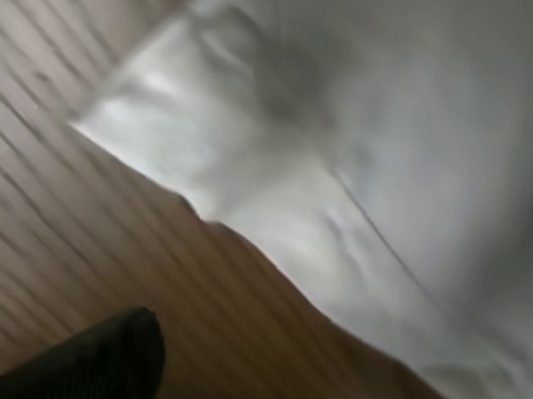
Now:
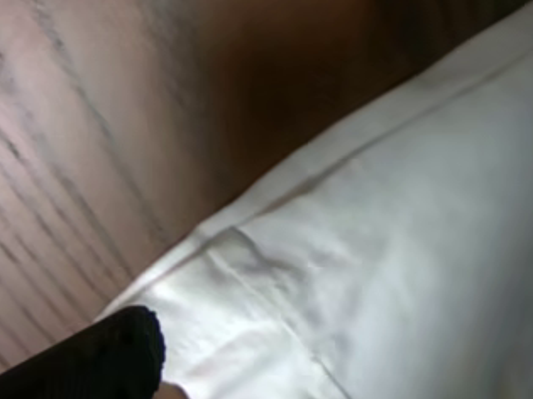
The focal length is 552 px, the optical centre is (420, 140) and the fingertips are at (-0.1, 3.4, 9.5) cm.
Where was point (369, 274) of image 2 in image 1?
[392, 75]
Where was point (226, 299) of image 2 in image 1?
[226, 91]
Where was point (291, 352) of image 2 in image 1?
[305, 162]
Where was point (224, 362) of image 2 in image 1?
[228, 169]
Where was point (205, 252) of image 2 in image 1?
[199, 35]
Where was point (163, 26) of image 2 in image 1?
out of view
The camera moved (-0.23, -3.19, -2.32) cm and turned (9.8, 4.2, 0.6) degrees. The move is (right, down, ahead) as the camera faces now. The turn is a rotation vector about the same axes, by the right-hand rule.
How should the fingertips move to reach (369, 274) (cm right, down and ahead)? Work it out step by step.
Match in image 1: (392, 75)
Lens distortion: small
Corrected for the turn = (392, 75) rotated by (-9.8, -4.2, -0.6) degrees = (351, 170)
Parallax in y = 170 − 274 = -104 px
Pixels from centre = 170 − 140 = 30 px
Depth = (focal length × move down − pixels from centre × move ahead) / parallax = (552 × (-3.19) − 30 × (-2.32)) / (-104) = (-1760.88 − (-69.6)) / (-104) = -1691.28 / (-104) = 16.3 cm
Right of the camera = (x − centre x) × depth / focal length = (369 − 420) × 16.3 / 552 = -1.5 cm
Down from the camera = (y − centre y) × depth / focal length = (274 − 140) × 16.3 / 552 = 4.0 cm
From the fingertips = (right, down, depth) − fingertips = (-1.5, 4.0, 16.3) − (-0.1, 3.4, 9.5) = (-1.4, 0.6, 6.8) cm
Would closing now pinch that exact spot? no
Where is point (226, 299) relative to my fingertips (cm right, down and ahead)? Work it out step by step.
Match in image 1: (226, 91)
Lens distortion: small
Corrected for the turn = (226, 91) rotated by (-9.8, -4.2, -0.6) degrees = (179, 188)
Parallax in y = 188 − 299 = -111 px
Pixels from centre = 188 − 140 = 48 px
Depth = (focal length × move down − pixels from centre × move ahead) / parallax = (552 × (-3.19) − 48 × (-2.32)) / (-111) = (-1760.88 − (-111.36)) / (-111) = -1649.52 / (-111) = 14.9 cm
Right of the camera = (x − centre x) × depth / focal length = (226 − 420) × 14.9 / 552 = -5.2 cm
Down from the camera = (y − centre y) × depth / focal length = (299 − 140) × 14.9 / 552 = 4.3 cm
From the fingertips = (right, down, depth) − fingertips = (-5.2, 4.3, 14.9) − (-0.1, 3.4, 9.5) = (-5.1, 0.9, 5.4) cm
Would closing now pinch that exact spot? no
